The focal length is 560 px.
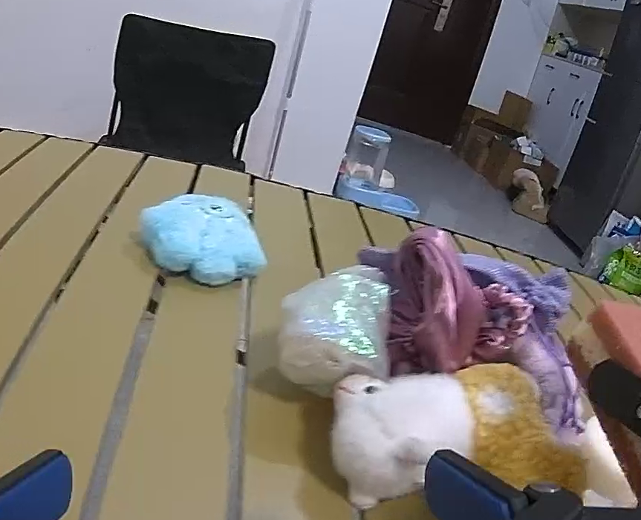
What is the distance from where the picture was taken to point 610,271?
229.8 centimetres

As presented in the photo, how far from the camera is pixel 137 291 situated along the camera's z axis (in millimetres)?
347

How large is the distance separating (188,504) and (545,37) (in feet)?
14.764

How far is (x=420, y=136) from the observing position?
164.03 inches

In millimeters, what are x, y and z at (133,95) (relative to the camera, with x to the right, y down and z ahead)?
(-428, -398, 1216)

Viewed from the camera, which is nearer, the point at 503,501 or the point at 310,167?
the point at 503,501

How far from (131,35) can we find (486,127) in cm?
330.4

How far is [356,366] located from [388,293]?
46 mm

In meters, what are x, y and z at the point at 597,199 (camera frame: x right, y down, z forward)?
(1.464, -0.348, 2.660)

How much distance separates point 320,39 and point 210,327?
4.973 feet

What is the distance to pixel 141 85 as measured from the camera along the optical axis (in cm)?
120.9

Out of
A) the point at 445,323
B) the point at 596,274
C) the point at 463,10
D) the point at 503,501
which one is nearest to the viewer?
the point at 503,501

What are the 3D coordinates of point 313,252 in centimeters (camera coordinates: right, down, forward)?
(-0.6, -0.7, 48.3)

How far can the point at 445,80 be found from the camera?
13.127 ft

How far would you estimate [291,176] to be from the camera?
1.848 m

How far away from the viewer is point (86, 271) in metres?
0.349

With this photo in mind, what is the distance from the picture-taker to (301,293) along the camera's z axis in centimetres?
29.3

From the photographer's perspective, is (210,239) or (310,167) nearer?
(210,239)

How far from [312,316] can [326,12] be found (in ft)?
5.138

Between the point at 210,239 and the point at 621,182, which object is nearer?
the point at 210,239

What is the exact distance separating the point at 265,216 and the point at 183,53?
2.765 feet

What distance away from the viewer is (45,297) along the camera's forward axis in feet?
1.017

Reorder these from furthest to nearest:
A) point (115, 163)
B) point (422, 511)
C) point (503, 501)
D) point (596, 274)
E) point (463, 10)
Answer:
point (463, 10) → point (596, 274) → point (115, 163) → point (422, 511) → point (503, 501)
